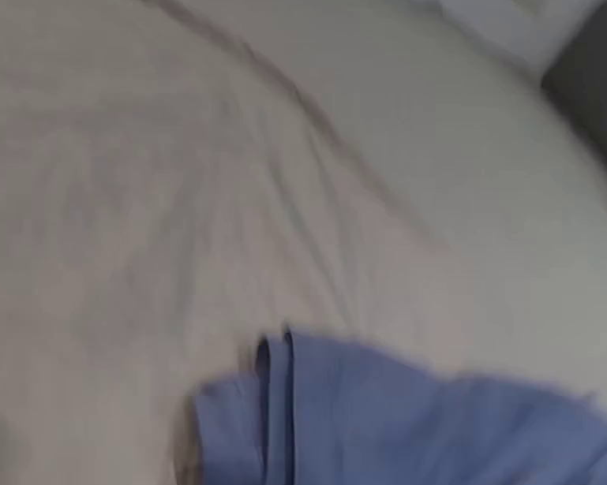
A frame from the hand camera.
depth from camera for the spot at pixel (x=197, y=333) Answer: 7.2 inches from the camera.
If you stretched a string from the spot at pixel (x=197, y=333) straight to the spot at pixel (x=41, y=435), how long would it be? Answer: Around 3.1 inches, point to point.
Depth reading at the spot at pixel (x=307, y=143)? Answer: 12.7 inches or so.
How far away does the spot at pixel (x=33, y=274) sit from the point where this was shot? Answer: About 6.3 inches from the camera.
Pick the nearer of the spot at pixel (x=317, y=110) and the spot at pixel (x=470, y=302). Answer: The nearer one is the spot at pixel (x=470, y=302).
